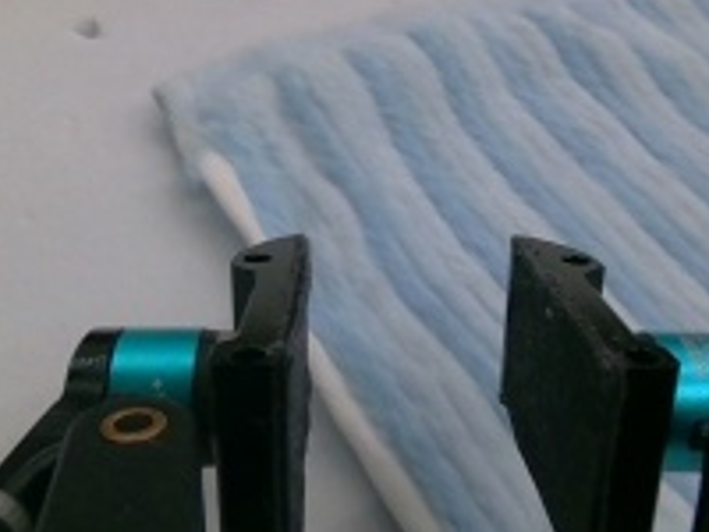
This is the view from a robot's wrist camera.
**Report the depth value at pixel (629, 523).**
7.7cm.

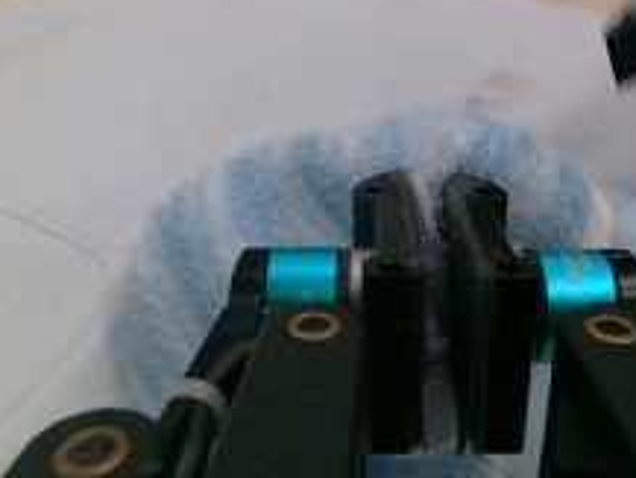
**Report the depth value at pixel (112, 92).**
31.1cm.

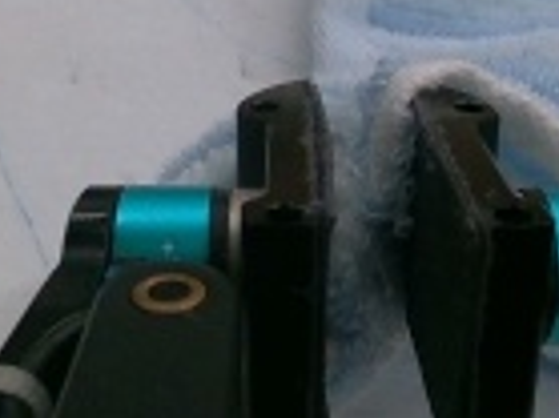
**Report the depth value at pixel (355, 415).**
13.3cm.

